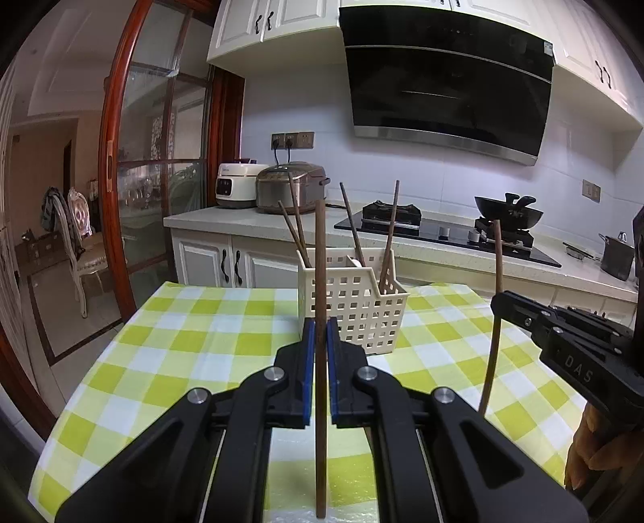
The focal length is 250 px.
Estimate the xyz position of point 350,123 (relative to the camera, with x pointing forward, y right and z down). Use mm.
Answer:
(1113, 149, -720)

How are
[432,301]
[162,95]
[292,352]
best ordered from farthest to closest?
1. [162,95]
2. [432,301]
3. [292,352]

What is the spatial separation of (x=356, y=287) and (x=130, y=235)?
3.725 ft

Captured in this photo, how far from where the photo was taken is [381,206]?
34.83 inches

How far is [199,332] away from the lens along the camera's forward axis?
0.381 meters

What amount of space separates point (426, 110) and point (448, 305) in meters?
0.830

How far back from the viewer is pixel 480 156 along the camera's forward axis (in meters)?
0.940

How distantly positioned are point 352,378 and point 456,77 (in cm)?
111.7

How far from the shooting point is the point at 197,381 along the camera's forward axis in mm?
279

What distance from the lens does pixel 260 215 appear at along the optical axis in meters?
0.978

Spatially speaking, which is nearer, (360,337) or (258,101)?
(360,337)

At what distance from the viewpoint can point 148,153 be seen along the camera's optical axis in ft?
2.983

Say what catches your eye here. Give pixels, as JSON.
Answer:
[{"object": "upright chopstick", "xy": [320, 262]}]

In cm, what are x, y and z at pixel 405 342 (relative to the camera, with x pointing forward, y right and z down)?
(39.3, 14.5, 13.2)

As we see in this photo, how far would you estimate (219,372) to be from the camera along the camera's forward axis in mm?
302

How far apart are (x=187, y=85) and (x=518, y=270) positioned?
1706 millimetres

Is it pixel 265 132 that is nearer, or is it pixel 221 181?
pixel 221 181

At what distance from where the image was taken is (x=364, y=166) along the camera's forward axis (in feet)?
3.828
